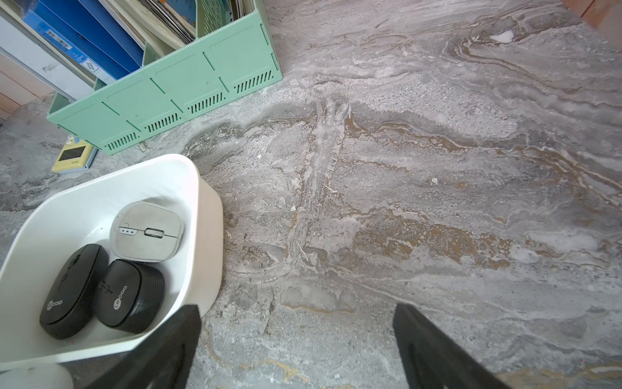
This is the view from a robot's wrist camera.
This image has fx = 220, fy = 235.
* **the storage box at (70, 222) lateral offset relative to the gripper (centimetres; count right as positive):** -30.2
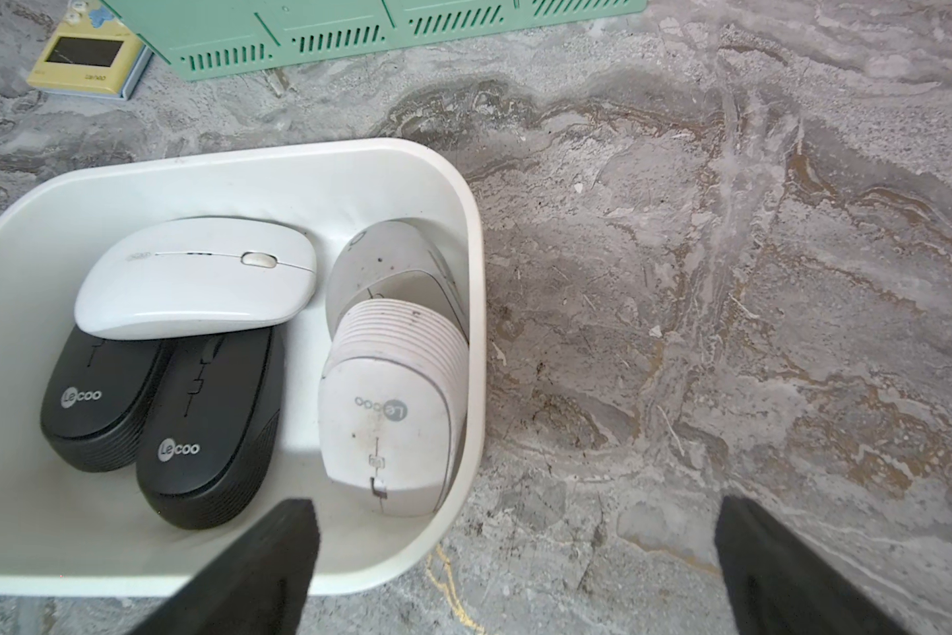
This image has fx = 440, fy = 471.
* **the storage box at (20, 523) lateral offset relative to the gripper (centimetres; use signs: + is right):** -22.2
